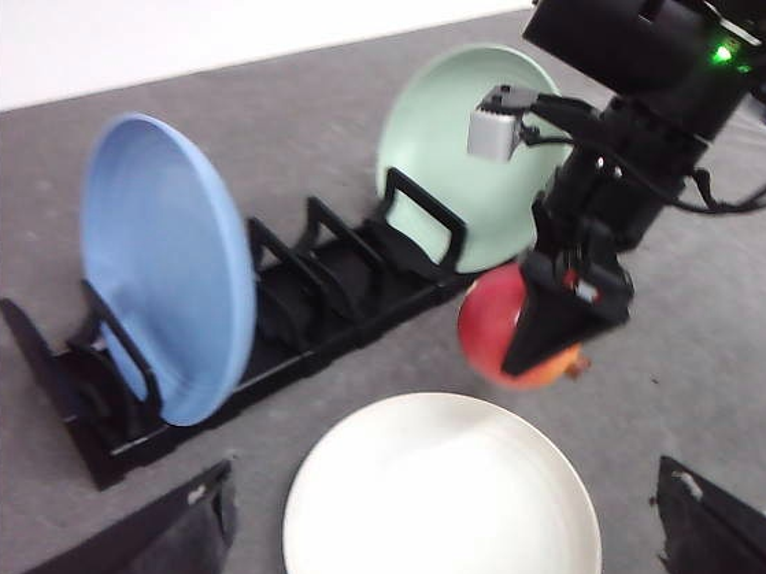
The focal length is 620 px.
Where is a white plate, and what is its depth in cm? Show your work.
Location: (444, 537)
Edges: (284, 525), (596, 525)
Apparent size = 596 − 284 = 312 px
Real size ≈ 20.6 cm
Depth = focal length × real size / apparent size = 620 × 20.6 / 312 = 40.9 cm
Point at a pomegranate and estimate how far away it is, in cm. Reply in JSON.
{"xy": [495, 297], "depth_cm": 40.3}
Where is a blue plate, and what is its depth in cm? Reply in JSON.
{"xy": [166, 254], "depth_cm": 44.6}
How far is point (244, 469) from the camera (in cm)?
44.1
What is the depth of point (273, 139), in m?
0.719
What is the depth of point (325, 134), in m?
0.738
